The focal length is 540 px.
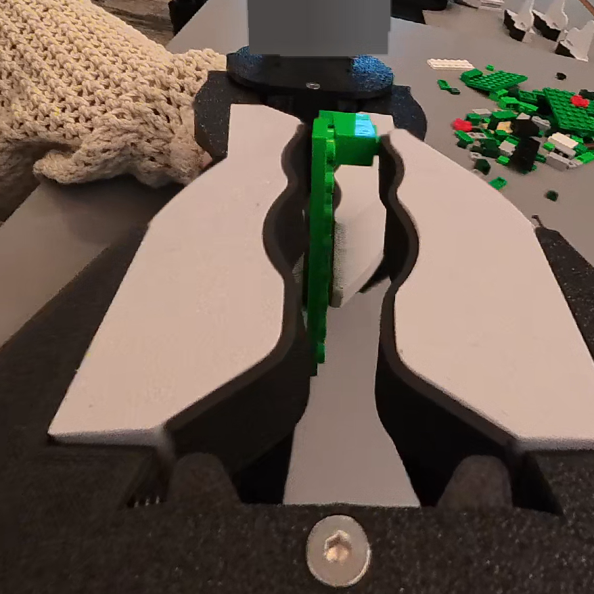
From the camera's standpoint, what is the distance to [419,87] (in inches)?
18.31

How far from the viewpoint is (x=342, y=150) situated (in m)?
0.123

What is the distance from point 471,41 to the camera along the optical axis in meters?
0.567

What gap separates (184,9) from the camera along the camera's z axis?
83.4 cm

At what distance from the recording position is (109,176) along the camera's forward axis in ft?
1.034

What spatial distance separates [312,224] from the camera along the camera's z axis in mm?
129

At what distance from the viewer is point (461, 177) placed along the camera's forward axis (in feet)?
0.334

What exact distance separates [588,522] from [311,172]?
0.086 meters

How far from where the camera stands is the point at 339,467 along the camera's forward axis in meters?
0.231

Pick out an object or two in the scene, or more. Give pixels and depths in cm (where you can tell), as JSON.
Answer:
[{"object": "brick", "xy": [354, 136], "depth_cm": 11.9}, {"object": "plate", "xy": [319, 243]}]

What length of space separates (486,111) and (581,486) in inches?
17.46

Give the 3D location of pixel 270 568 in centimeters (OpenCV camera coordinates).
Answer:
(-0.2, 2.3, 5.5)

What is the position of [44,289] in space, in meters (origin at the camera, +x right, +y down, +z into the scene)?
(-0.114, -0.008, 0.266)
